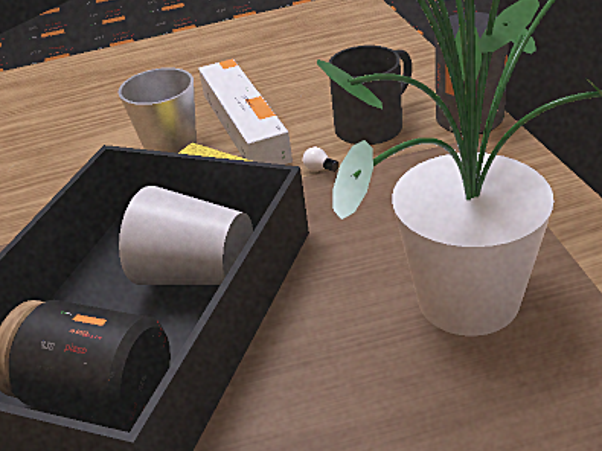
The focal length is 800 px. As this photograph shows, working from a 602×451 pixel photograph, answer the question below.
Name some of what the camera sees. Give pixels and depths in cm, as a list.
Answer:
- box (246,115): 85.7 cm
- cup (163,116): 82.3 cm
- mug (355,111): 83.2 cm

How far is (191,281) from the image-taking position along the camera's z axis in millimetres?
659

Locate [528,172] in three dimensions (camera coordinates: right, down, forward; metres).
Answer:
(0.173, -0.040, 0.601)

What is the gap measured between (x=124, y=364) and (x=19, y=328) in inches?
3.46

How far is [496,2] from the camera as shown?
18.40 inches

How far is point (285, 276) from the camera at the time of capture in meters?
0.70

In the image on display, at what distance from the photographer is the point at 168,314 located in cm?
67.3

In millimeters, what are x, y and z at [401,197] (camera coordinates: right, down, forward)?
(75, -21, 594)

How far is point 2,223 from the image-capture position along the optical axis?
815mm

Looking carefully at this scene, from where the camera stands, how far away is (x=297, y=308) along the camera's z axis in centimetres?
66.5

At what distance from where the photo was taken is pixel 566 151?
121.3 cm

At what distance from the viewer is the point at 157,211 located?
652mm
